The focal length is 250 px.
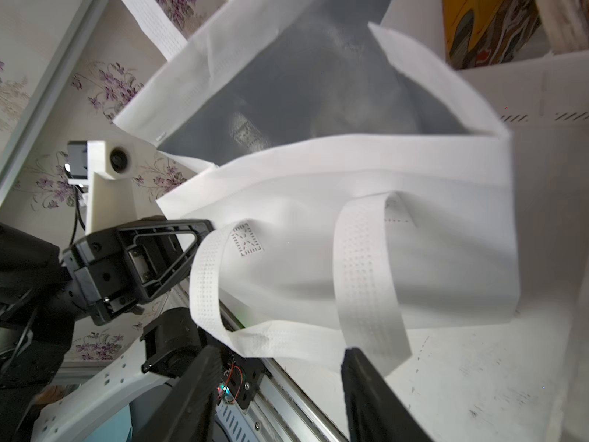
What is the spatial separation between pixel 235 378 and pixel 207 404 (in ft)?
1.23

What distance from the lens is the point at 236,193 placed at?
0.537 ft

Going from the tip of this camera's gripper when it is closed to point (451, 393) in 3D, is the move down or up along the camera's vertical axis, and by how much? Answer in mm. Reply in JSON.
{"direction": "down", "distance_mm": 109}

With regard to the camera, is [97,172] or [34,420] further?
[34,420]

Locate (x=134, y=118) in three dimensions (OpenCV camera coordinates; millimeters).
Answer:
(-114, -68, 167)

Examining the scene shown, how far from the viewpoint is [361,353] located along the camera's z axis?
0.288 feet

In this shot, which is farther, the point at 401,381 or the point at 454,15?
the point at 401,381

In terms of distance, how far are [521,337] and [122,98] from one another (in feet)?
2.41

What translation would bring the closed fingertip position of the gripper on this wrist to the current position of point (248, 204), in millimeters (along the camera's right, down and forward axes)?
(-25, -61, 73)

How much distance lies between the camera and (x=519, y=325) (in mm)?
247

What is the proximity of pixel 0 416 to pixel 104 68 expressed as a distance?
1.803 feet

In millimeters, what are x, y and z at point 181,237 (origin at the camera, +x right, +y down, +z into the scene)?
(-98, 14, 208)

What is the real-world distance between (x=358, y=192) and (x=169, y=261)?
0.576 ft

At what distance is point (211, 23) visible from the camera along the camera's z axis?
0.449 ft

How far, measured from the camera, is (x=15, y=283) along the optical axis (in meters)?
0.20

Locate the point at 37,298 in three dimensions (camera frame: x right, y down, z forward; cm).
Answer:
(-24.5, 6.9, 21.8)

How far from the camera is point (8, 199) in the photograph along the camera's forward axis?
42.4cm

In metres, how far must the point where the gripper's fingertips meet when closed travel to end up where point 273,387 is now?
0.34

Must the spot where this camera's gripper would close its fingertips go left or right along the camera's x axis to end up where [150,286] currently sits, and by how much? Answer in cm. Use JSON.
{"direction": "left", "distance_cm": 11.4}

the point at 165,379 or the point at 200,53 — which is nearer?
the point at 200,53

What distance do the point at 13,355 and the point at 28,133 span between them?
393mm

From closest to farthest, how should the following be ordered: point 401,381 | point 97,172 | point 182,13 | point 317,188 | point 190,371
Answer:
1. point 190,371
2. point 317,188
3. point 97,172
4. point 401,381
5. point 182,13

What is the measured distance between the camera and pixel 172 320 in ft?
1.21

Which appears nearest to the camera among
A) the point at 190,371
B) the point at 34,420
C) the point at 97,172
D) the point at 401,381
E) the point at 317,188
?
the point at 190,371

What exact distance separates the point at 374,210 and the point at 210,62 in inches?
5.29

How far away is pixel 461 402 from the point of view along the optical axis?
0.25 m

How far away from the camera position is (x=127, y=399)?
0.33 meters
